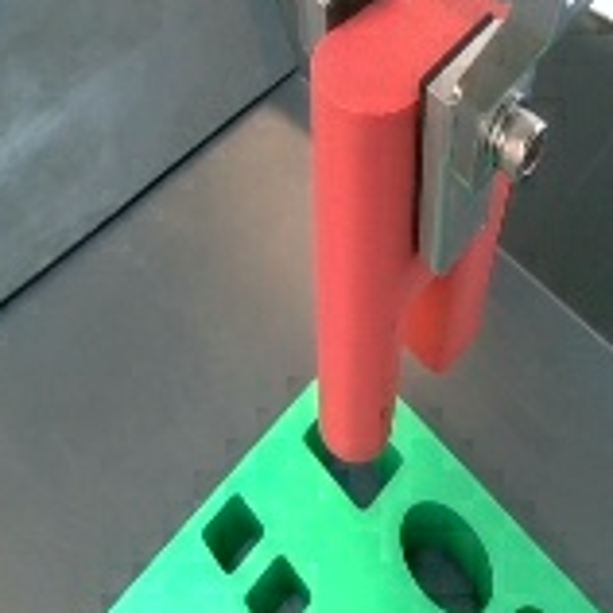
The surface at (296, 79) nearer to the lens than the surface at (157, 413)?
Nope.
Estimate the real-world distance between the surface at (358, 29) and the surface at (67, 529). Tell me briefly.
My estimate is 36.2 cm.
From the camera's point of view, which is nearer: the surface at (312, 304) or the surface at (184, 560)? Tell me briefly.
Looks like the surface at (184, 560).
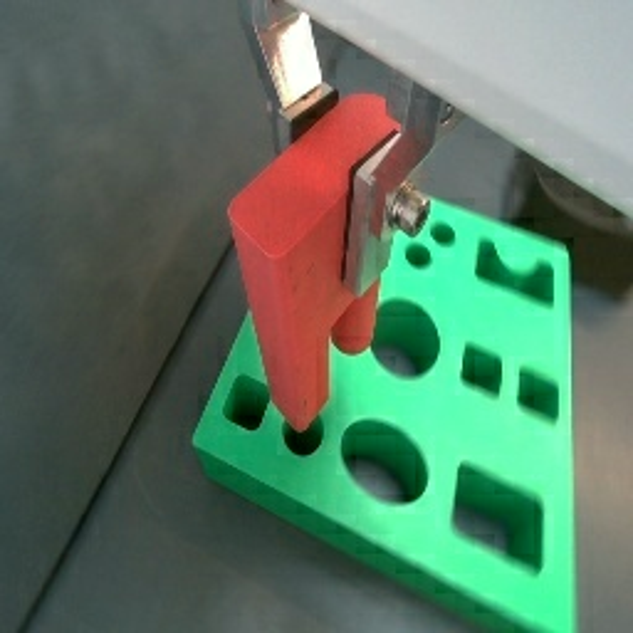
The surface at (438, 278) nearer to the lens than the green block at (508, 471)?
Nope.
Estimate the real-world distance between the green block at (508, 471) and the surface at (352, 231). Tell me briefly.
My estimate is 18.7 cm.
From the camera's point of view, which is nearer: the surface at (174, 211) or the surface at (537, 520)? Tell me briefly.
Looks like the surface at (537, 520).
